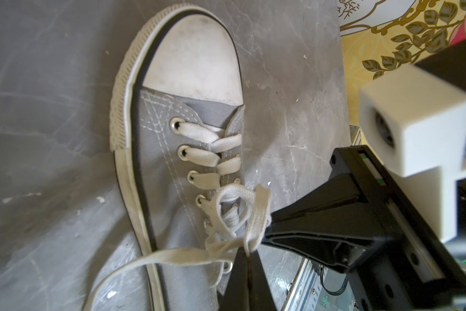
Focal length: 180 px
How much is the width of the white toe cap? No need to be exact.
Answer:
about 5cm
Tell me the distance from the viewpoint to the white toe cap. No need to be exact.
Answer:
about 10cm
